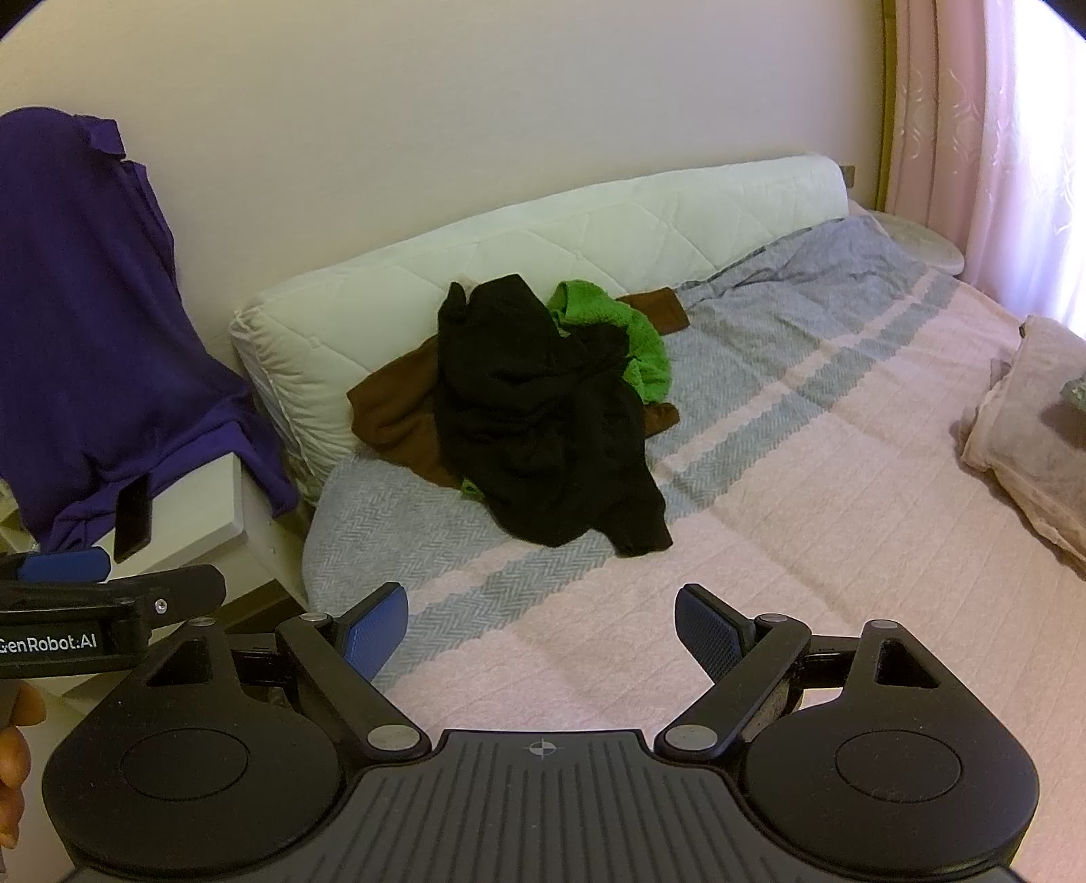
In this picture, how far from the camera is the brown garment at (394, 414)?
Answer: 694 mm
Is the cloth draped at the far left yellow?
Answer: No, the cloth draped at the far left is purple.
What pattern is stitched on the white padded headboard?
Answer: Large diamond quilting
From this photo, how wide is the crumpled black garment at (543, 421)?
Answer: 273 mm
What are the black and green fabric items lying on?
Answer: A bed
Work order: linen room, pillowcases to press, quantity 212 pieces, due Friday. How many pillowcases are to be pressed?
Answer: 212 pieces
